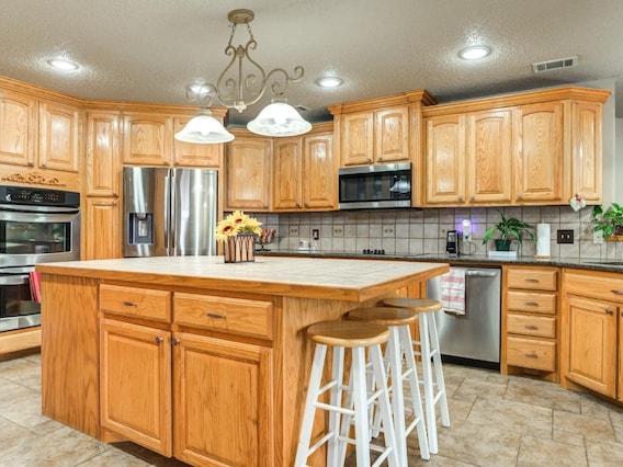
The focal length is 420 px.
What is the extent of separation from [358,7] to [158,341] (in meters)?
2.03

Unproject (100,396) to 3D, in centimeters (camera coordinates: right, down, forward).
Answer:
(-103, 79, 209)

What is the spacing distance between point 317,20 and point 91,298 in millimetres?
1983

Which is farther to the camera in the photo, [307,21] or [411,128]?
[411,128]

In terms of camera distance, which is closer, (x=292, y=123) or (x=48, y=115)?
(x=292, y=123)

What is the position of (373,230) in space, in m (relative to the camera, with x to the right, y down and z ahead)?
(0.65, -0.03, 4.37)

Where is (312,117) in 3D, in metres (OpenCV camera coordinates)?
(0.01, -1.27, 4.66)

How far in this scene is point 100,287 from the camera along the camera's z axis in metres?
2.07

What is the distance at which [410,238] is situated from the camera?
4.16 m

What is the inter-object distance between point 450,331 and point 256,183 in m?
2.49

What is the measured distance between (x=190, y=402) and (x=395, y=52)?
2523mm

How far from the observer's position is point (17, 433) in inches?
88.1

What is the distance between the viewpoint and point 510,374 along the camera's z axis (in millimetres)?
3130

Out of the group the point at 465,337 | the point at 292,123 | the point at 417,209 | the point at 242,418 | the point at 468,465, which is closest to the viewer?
the point at 242,418

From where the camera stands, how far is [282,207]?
4566 mm

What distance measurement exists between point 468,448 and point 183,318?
4.87 feet

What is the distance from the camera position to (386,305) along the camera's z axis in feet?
7.33

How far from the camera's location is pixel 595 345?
8.61ft

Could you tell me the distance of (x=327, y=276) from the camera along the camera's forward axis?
64.0 inches

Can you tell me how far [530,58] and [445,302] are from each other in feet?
6.18

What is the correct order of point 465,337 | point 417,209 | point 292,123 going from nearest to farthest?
1. point 292,123
2. point 465,337
3. point 417,209

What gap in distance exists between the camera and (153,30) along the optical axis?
267cm
